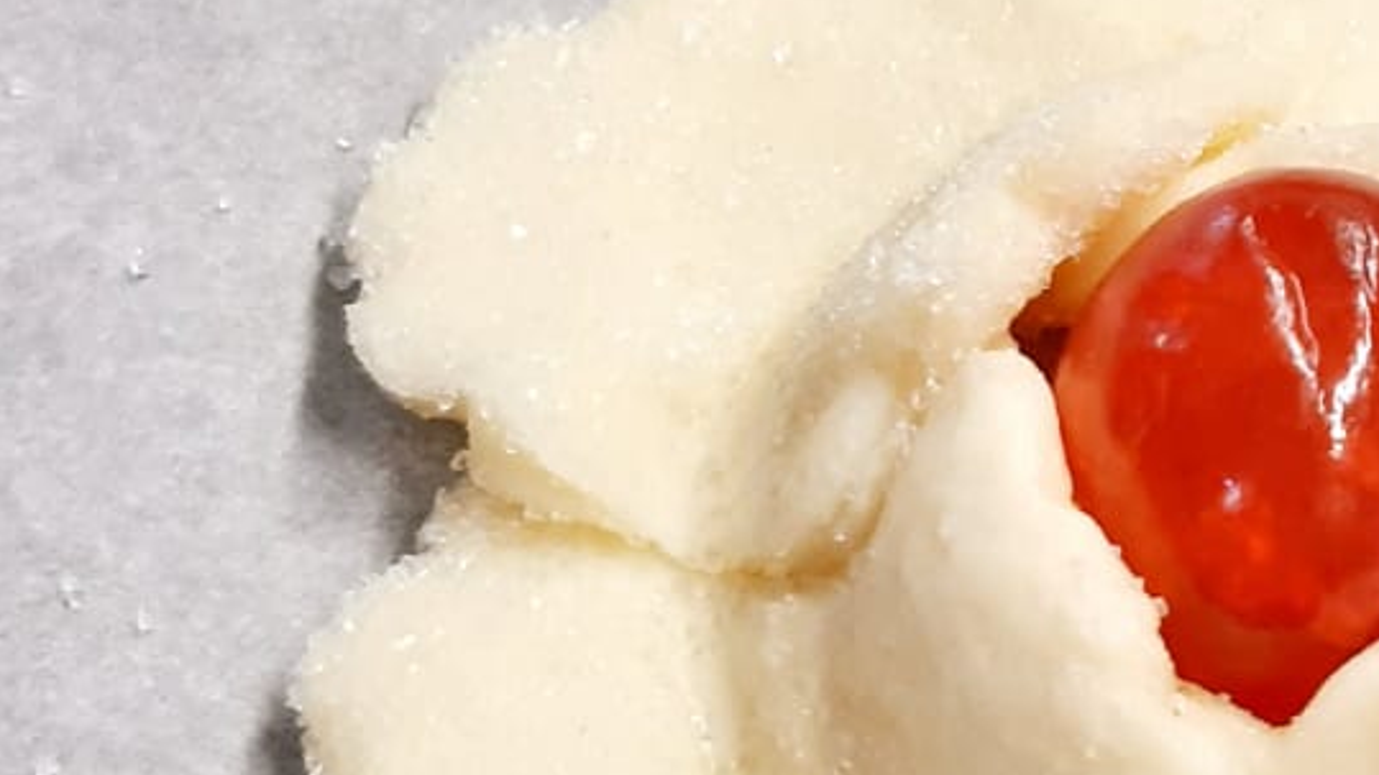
Determine whether the red candied cherry at 1306,428 is positioned at a distance of less than 50 centimetres from the camera. (yes/no)
Yes
Let me know the depth of pixel 761,407. Use centimeters. Number only.
23.3
How far off is pixel 461,356 from whoever took this picture, in centimeters? Number only.
23.2
Find the depth of pixel 382,78. Use centimeters. Number only.
24.5
